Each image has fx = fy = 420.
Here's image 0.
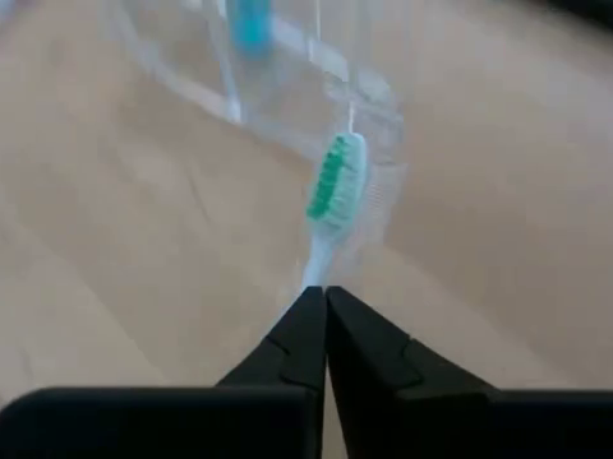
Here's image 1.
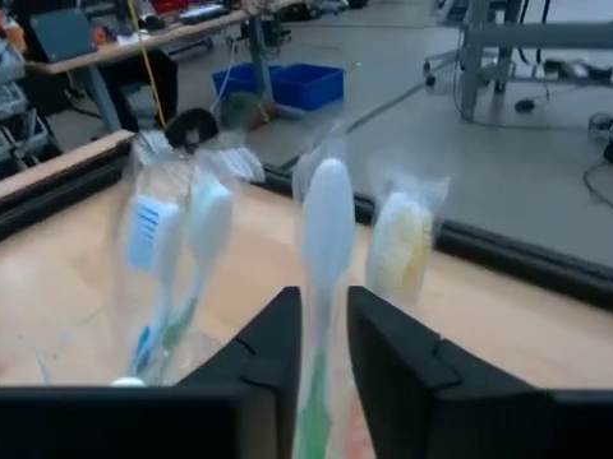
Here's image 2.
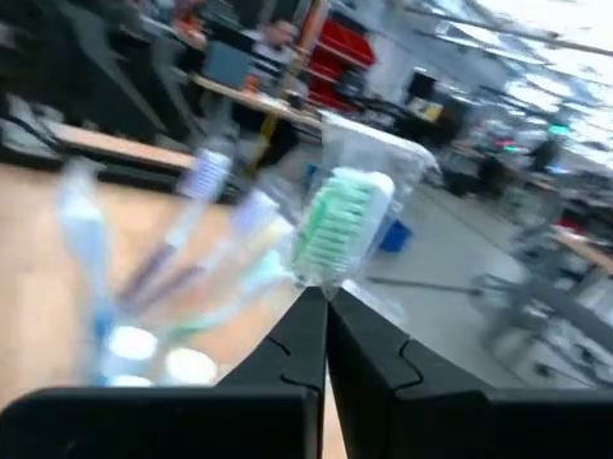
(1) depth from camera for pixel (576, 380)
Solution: about 2.657 meters
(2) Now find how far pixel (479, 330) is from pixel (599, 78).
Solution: about 3.724 meters
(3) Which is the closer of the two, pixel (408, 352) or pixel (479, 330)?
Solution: pixel (408, 352)
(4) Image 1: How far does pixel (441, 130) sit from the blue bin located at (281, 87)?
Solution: about 1.178 meters
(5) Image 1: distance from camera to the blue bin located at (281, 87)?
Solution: about 2.981 meters
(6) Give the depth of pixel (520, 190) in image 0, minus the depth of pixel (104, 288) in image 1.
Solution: -0.179 meters
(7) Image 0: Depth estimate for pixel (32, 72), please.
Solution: about 0.227 meters
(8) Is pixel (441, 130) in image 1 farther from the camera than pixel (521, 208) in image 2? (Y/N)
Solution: N
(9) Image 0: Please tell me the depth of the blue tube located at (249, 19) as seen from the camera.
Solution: about 0.203 meters
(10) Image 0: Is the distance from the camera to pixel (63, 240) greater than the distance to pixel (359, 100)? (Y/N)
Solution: N
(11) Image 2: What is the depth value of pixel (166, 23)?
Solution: about 1.887 meters
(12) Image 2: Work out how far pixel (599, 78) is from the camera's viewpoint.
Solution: about 4.723 meters
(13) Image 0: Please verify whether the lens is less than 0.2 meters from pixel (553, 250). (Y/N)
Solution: Y
